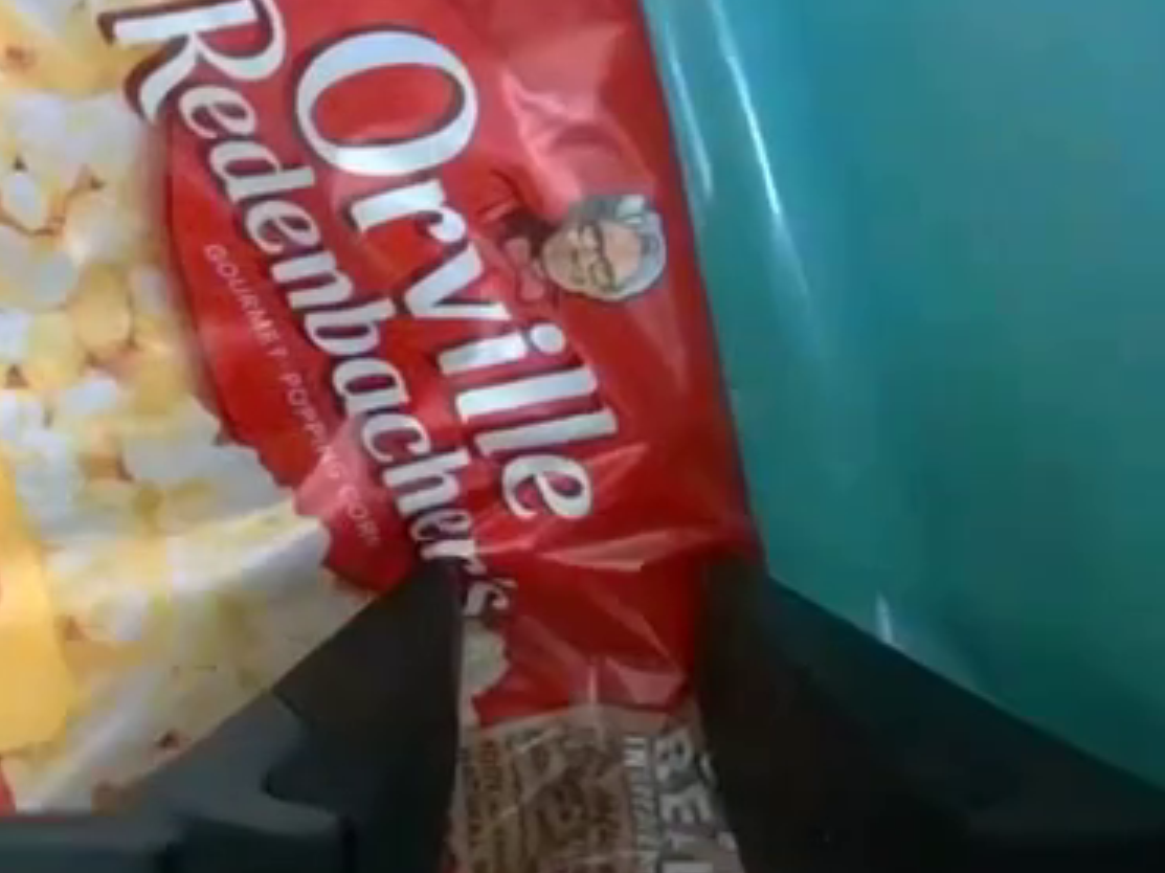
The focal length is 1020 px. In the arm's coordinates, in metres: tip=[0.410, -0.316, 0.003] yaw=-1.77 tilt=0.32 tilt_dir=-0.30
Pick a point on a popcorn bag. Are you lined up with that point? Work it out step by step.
Popcorn bag: pixel (186, 334)
Where the gripper would land: (580, 608)
Gap right in the picture ~ -0.038 m
Gap up in the picture ~ 0.028 m
Picture right, in the arm's axes = (cos(yaw), sin(yaw)) = (cos(-1.77), sin(-1.77)) = (-0.198, -0.980)
Picture up, in the arm's axes = (-sin(yaw), cos(yaw)) = (0.980, -0.198)
Move = gap right * picture right + gap up * picture up = -0.038 * (-0.198, -0.980) + 0.028 * (0.980, -0.198) = (0.035, 0.032) m
New position = tip + move = (0.410, -0.316) + (0.035, 0.032) = (0.445, -0.284) m
Length of the move = sqrt(0.035**2 + 0.032**2) = 0.047 m
Lined up (within 0.02 m)? 0.047 >= 0.02, so no
